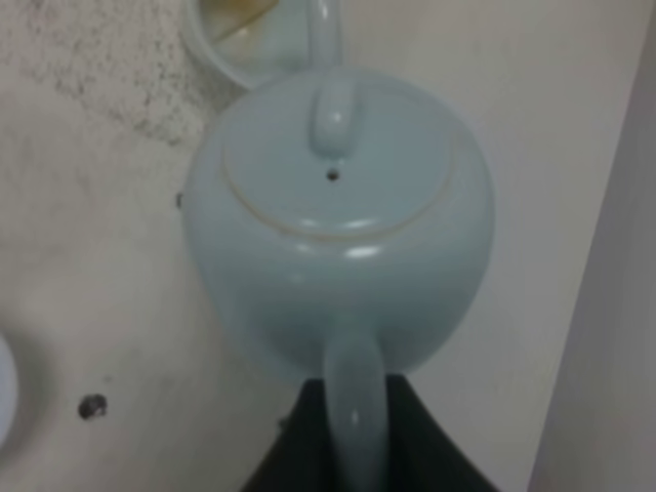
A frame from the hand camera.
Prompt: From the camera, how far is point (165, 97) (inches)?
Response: 8.8 inches from the camera.

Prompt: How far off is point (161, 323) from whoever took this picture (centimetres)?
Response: I'd estimate 23.0 centimetres.

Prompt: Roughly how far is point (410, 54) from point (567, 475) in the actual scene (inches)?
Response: Best guess: 11.3 inches.

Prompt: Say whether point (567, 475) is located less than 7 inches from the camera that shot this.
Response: Nope

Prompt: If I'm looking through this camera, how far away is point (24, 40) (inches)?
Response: Depth: 7.7 inches.

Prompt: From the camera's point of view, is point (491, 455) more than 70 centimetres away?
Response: Nope

